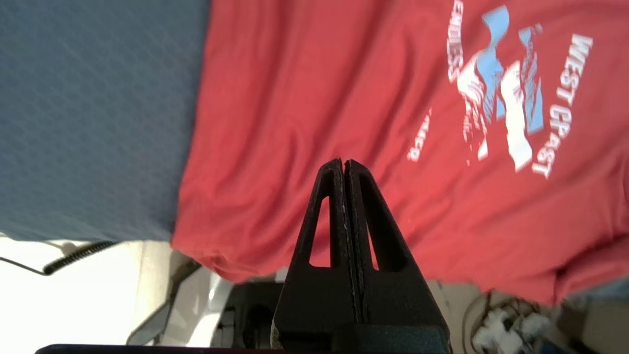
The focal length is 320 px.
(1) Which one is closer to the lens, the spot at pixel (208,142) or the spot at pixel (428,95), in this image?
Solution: The spot at pixel (208,142)
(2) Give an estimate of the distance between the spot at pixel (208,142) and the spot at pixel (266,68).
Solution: 2.3 inches
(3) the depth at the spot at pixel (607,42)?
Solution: 12.0 inches
